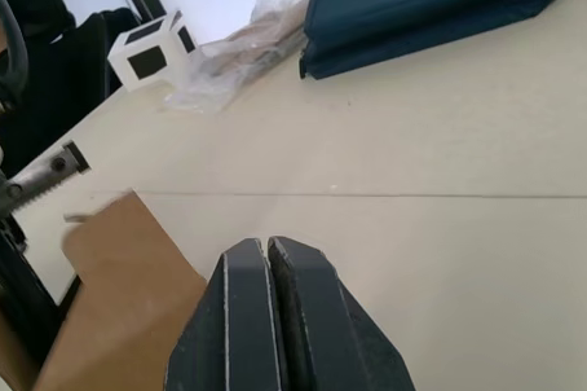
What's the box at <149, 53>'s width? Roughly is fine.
9 cm
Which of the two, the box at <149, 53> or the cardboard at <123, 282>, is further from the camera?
the box
